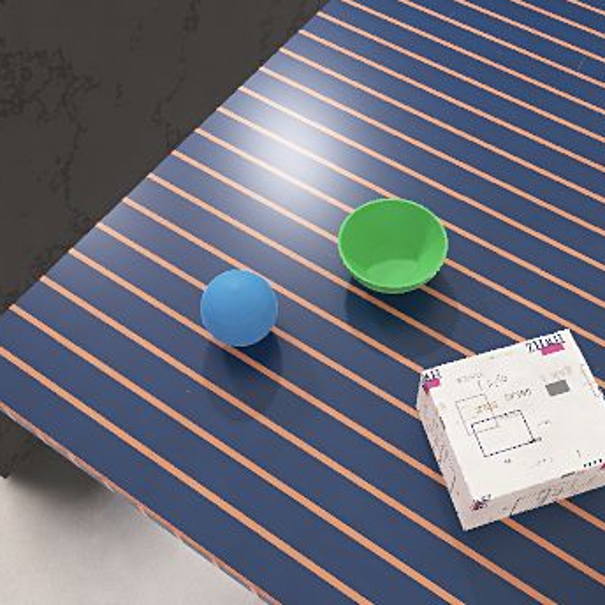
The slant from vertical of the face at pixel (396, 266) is 90°.
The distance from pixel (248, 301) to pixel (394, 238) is 17 centimeters.
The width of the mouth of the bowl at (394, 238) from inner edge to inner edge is 9 centimeters.
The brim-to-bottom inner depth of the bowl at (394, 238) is 4 centimeters.
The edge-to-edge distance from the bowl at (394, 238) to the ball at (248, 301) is 7 centimeters.
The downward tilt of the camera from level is 58°.
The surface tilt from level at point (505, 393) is 0°.
